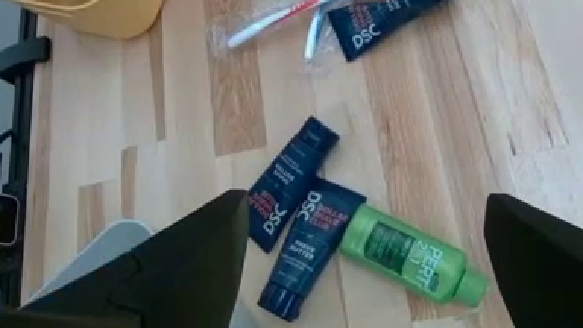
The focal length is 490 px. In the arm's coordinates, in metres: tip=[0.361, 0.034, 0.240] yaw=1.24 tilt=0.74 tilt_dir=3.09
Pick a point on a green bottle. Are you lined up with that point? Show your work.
Green bottle: pixel (413, 257)
Spot straight below the gripper: (424, 275)
Error right in the image ≈ -0.006 m
Error up in the image ≈ 0.012 m
Image right, in the arm's axes = (cos(yaw), sin(yaw)) = (cos(1.24), sin(1.24)) = (0.325, 0.946)
Image up, in the arm's axes = (-sin(yaw), cos(yaw)) = (-0.946, 0.325)
Move = error right × image right + error up × image up = -0.006 × (0.325, 0.946) + 0.012 × (-0.946, 0.325) = (-0.013, -0.002) m
Target = tip + move = (0.361, 0.034) + (-0.013, -0.002) = (0.348, 0.032) m
Distance to move = √((-0.013)² + (-0.002)²) = 0.013 m
Lined up (within 0.02 m)? 0.013 < 0.02, so yes
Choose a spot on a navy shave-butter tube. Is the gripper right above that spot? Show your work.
Navy shave-butter tube: pixel (278, 192)
Spot straight below the gripper: (424, 275)
Error right in the image ≈ -0.104 m
Error up in the image ≈ 0.062 m
Image right, in the arm's axes = (cos(yaw), sin(yaw)) = (cos(1.24), sin(1.24)) = (0.325, 0.946)
Image up, in the arm's axes = (-sin(yaw), cos(yaw)) = (-0.946, 0.325)
Move = error right × image right + error up × image up = -0.104 × (0.325, 0.946) + 0.062 × (-0.946, 0.325) = (-0.092, -0.078) m
Target = tip + move = (0.361, 0.034) + (-0.092, -0.078) = (0.269, -0.044) m
Distance to move = √((-0.092)² + (-0.078)²) = 0.121 m
Lined up (within 0.02 m)? 0.121 ≥ 0.02, so no
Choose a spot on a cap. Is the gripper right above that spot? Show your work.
Cap: pixel (281, 301)
Spot straight below the gripper: (424, 275)
Error right in the image ≈ -0.095 m
Error up in the image ≈ -0.016 m
Image right, in the arm's axes = (cos(yaw), sin(yaw)) = (cos(1.24), sin(1.24)) = (0.325, 0.946)
Image up, in the arm's axes = (-sin(yaw), cos(yaw)) = (-0.946, 0.325)
Move = error right × image right + error up × image up = -0.095 × (0.325, 0.946) + (-0.016) × (-0.946, 0.325) = (-0.016, -0.095) m
Target = tip + move = (0.361, 0.034) + (-0.016, -0.095) = (0.345, -0.061) m
Distance to move = √((-0.016)² + (-0.095)²) = 0.096 m
Lined up (within 0.02 m)? 0.096 ≥ 0.02, so no
